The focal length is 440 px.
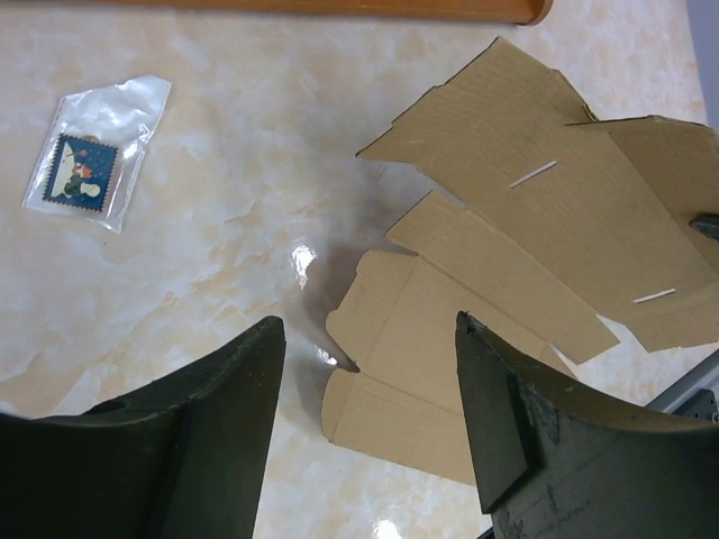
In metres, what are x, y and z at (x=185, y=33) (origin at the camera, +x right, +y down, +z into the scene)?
(-0.112, -0.149, 0.272)

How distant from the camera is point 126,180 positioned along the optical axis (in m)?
0.249

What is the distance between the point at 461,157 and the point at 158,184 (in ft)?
0.586

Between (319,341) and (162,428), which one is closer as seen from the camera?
(162,428)

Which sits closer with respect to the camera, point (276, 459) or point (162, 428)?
point (162, 428)

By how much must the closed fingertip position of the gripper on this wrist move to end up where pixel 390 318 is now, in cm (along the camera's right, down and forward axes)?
(1.7, 1.6, 17.0)

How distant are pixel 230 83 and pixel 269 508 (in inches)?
11.00

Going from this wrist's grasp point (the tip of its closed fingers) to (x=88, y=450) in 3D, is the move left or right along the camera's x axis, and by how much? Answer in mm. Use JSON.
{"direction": "left", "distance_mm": 32}

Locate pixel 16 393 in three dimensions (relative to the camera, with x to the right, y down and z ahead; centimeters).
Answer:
(-18.2, 6.4, 22.6)

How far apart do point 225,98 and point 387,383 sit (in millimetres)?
225

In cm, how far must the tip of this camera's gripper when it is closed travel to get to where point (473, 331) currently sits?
3.8

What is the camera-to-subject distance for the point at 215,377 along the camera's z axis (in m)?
0.092

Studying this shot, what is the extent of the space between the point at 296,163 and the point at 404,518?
279 mm

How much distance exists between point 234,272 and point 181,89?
0.387 ft

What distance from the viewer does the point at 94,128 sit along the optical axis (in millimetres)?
246

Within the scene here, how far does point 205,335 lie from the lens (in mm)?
272

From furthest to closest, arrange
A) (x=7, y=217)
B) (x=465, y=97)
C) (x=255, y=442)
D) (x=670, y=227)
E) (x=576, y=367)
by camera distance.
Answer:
(x=576, y=367), (x=670, y=227), (x=7, y=217), (x=465, y=97), (x=255, y=442)

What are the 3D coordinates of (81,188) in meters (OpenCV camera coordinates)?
(-0.155, -0.045, 0.237)

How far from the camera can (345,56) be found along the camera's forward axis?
326 mm

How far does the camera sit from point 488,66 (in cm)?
19.1

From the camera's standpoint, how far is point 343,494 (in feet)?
1.024

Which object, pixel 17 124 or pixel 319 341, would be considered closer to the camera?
pixel 17 124

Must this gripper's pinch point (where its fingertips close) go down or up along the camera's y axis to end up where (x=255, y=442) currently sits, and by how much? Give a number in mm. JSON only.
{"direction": "down", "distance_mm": 26}

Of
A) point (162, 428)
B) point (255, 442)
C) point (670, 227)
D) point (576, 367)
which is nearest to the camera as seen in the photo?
point (162, 428)

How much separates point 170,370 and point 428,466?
206mm

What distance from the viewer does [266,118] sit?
0.296 m

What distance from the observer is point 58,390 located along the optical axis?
9.22 inches
